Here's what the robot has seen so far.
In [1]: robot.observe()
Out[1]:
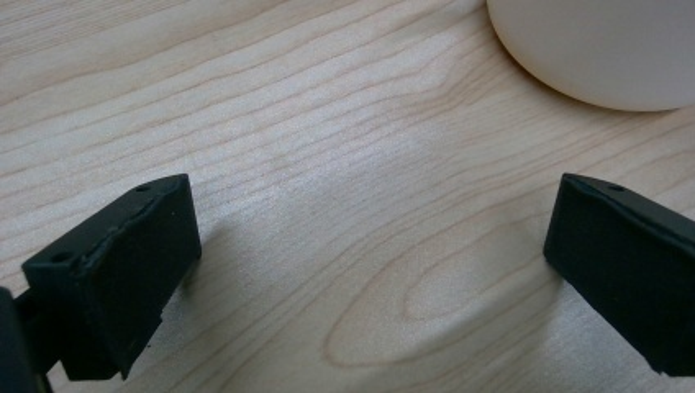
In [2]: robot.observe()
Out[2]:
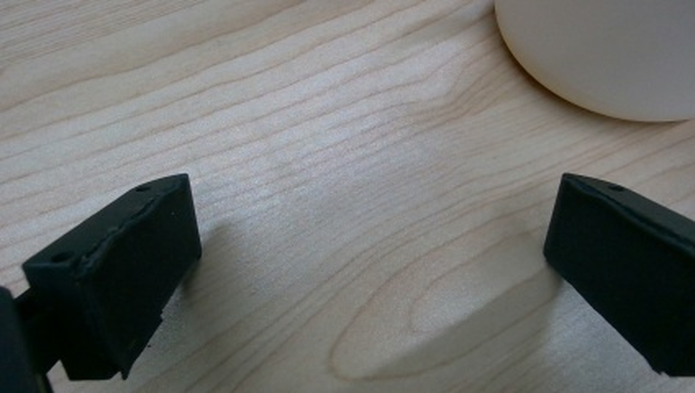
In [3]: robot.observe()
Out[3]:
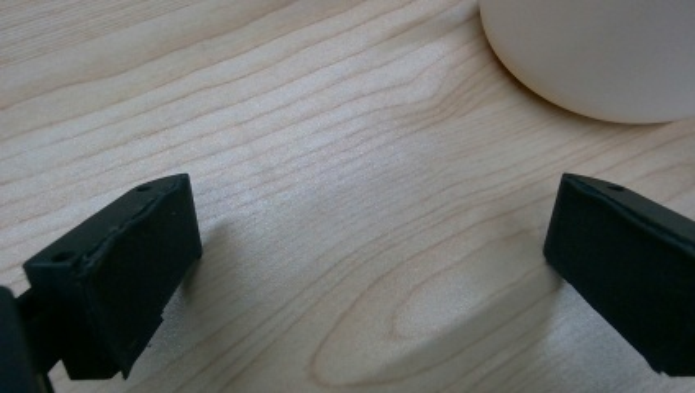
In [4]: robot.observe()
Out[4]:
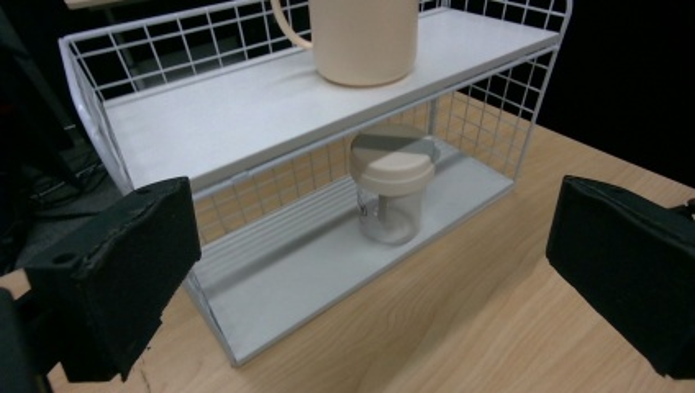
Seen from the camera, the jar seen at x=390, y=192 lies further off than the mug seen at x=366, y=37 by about 8cm.
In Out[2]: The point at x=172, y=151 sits 11cm from the camera.
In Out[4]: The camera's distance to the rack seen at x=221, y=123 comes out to 25cm.
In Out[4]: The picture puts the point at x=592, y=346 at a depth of 32cm.
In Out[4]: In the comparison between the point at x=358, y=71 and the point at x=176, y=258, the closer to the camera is the point at x=176, y=258.
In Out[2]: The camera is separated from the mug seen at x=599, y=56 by 10cm.
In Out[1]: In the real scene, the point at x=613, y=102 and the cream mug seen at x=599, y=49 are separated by 2cm, point to point.
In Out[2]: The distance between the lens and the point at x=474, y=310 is 9cm.
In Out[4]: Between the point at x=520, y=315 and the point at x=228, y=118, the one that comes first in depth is the point at x=228, y=118.
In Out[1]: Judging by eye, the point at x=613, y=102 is 11cm from the camera.
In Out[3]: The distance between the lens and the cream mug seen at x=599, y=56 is 9cm.
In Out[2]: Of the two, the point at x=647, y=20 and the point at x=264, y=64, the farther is the point at x=264, y=64.
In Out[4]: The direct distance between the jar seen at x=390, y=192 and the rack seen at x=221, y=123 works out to 16cm.
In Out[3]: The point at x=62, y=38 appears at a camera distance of 12cm.
